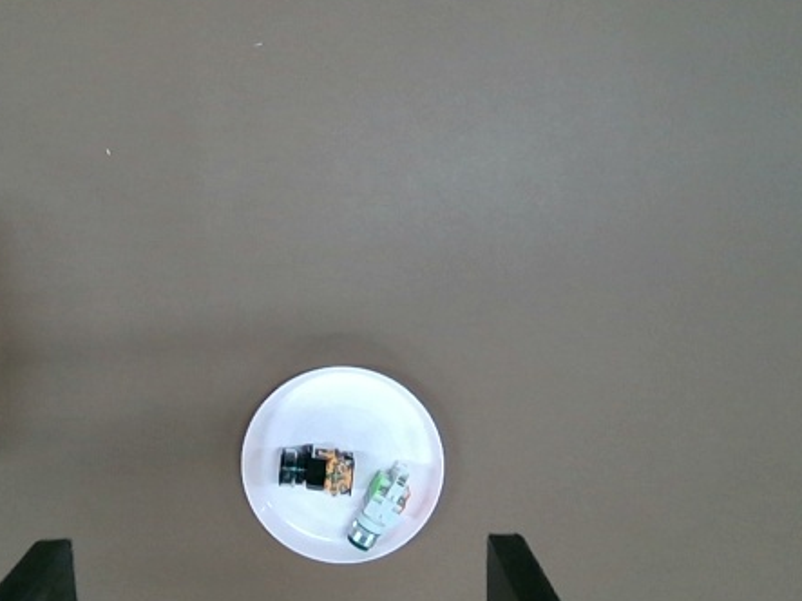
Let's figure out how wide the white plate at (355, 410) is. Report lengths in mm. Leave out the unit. 184
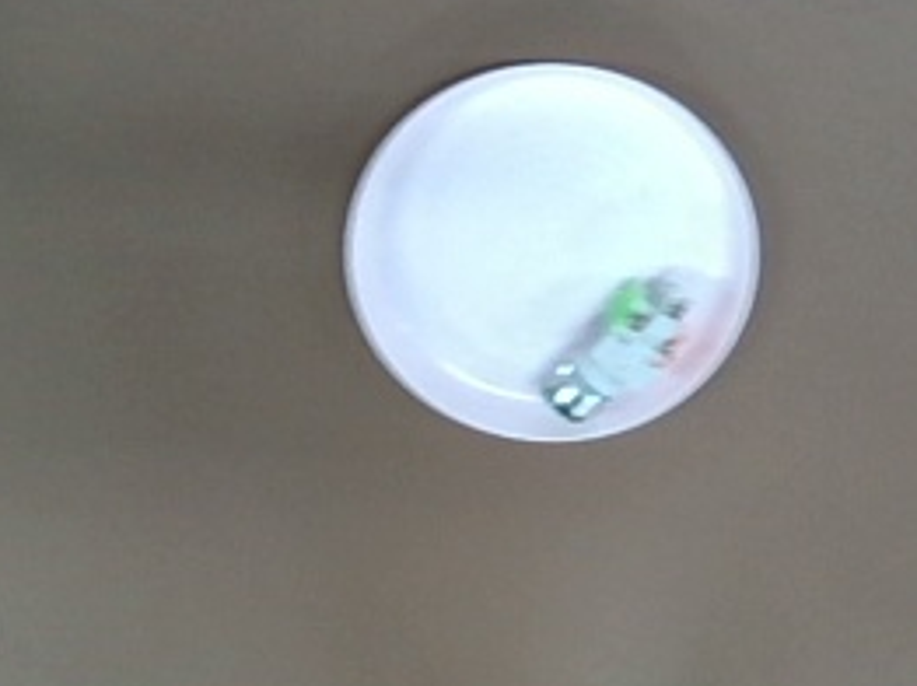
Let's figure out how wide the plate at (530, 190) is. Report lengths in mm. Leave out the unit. 187
